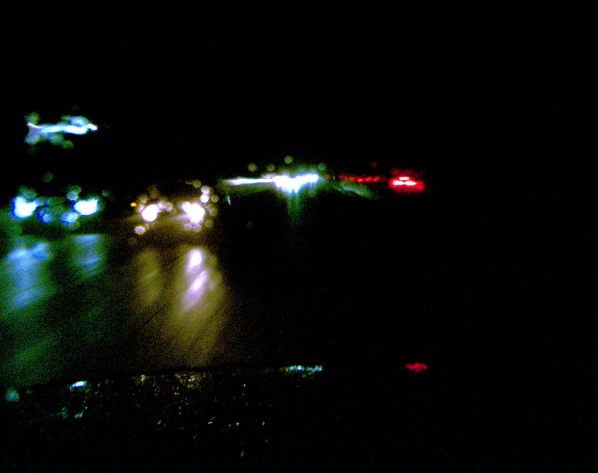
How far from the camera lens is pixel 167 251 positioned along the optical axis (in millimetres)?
9361

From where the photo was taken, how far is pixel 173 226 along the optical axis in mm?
9433

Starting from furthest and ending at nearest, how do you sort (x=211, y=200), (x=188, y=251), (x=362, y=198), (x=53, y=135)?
1. (x=362, y=198)
2. (x=53, y=135)
3. (x=211, y=200)
4. (x=188, y=251)

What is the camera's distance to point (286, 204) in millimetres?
20536

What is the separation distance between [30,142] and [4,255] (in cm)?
448

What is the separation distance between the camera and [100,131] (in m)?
11.7

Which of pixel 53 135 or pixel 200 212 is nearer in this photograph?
pixel 200 212

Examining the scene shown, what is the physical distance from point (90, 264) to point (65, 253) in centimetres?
187

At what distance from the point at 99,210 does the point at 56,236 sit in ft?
4.67

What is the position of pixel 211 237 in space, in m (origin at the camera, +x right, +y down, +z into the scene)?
(-2.39, 0.01, 10.22)

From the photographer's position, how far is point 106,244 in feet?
32.6

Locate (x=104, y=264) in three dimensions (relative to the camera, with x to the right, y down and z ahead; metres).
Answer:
(-3.91, 0.53, 7.68)

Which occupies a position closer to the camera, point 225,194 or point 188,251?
point 188,251

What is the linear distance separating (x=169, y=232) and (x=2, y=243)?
5279 millimetres

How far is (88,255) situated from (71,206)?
4.17 meters

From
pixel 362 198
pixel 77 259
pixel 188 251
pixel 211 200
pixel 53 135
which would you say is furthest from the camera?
pixel 362 198

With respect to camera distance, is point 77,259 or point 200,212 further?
point 200,212

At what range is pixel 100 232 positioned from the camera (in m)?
12.4

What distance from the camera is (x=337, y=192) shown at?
102 ft

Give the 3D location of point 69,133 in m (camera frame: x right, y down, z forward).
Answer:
(-7.29, -3.27, 11.48)

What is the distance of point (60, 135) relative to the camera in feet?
37.5

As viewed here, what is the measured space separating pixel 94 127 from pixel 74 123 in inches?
55.4

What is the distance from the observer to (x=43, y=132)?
11606 mm
